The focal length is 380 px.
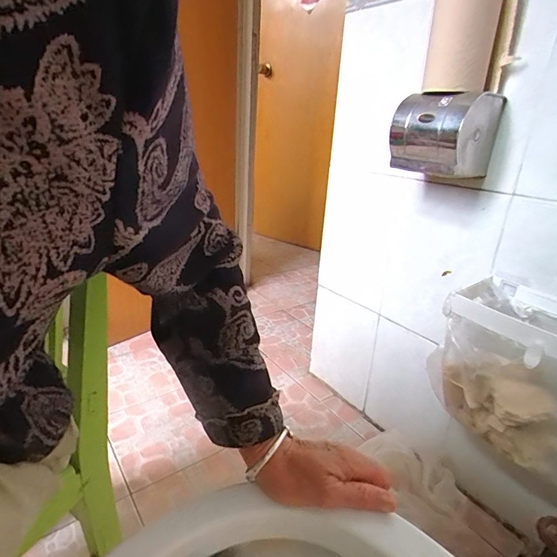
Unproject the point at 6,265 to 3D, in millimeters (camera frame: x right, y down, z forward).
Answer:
(-122, -6, 172)

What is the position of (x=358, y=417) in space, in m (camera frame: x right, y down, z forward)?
(0.201, 0.349, 0.957)

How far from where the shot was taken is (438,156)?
58.6cm

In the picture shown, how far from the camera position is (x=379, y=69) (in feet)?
2.46

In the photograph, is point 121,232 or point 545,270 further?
point 545,270

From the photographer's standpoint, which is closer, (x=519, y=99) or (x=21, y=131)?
(x=21, y=131)

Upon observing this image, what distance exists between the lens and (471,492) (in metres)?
0.74

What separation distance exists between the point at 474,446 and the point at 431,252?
1.272 ft

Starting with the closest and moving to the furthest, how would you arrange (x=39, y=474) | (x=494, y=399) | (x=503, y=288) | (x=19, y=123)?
(x=19, y=123), (x=39, y=474), (x=494, y=399), (x=503, y=288)

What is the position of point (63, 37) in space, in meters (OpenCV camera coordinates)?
(-0.088, -0.098, 0.155)

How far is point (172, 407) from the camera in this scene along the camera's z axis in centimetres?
95.5

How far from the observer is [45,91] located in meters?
0.16

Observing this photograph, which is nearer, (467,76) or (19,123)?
(19,123)

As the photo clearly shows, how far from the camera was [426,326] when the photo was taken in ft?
2.54

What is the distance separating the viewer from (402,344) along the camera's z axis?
0.84 m

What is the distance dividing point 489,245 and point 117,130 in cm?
64.6

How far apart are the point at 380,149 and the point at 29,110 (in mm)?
758

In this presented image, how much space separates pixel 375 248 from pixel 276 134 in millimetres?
1384

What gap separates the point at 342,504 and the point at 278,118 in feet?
6.40

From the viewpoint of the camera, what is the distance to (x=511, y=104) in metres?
0.66

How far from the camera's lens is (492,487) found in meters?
0.72

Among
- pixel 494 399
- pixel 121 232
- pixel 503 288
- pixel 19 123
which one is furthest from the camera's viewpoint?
pixel 503 288

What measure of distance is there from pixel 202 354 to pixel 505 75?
0.62m
